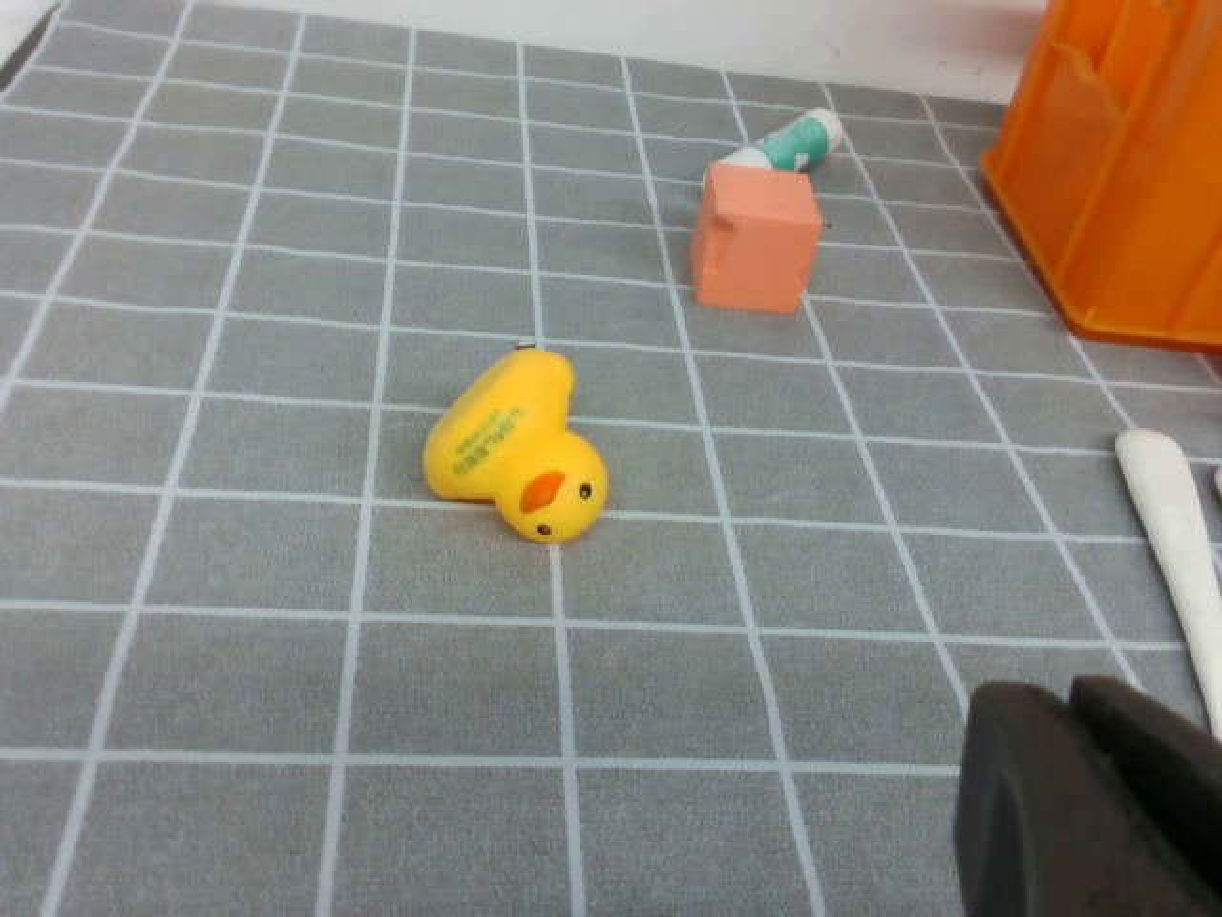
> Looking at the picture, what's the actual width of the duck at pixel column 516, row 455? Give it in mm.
42
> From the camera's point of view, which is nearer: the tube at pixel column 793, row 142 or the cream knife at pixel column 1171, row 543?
cream knife
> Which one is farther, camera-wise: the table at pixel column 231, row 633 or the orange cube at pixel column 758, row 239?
orange cube
